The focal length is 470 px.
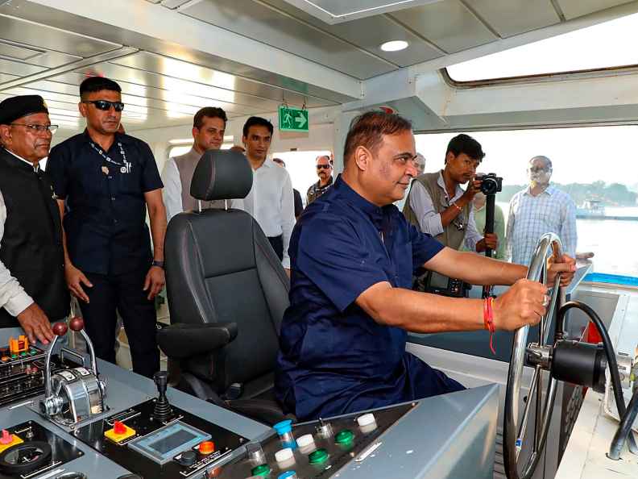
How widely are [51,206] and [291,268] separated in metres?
1.09

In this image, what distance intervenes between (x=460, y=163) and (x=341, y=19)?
3.61 ft

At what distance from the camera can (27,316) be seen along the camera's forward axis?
1.58 meters

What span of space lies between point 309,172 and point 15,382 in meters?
5.42

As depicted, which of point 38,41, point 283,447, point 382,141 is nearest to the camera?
point 283,447

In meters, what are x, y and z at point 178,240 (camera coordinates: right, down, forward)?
(-0.52, 0.00, 1.73)

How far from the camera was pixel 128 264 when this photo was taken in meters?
2.38

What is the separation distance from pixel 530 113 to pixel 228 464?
4.28 meters

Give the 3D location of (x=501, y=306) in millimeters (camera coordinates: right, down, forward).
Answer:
(390, 142, 1025)

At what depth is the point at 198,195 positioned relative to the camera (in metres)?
1.80

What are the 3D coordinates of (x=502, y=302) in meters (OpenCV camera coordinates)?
(0.39, 0.14, 1.03)

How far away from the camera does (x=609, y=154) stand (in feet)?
13.1

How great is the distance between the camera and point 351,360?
1.38 metres

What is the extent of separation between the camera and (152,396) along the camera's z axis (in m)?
1.09

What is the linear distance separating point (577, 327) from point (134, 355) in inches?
85.3

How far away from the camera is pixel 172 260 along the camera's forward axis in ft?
5.57

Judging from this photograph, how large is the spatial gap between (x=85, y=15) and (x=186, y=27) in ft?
2.14

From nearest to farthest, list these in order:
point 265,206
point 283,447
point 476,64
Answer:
point 283,447 → point 265,206 → point 476,64

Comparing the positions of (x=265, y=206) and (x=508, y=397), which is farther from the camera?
(x=265, y=206)

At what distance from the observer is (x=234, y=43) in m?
3.26

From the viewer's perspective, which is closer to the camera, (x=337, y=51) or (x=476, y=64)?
(x=337, y=51)

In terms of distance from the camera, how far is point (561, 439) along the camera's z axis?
1566 mm
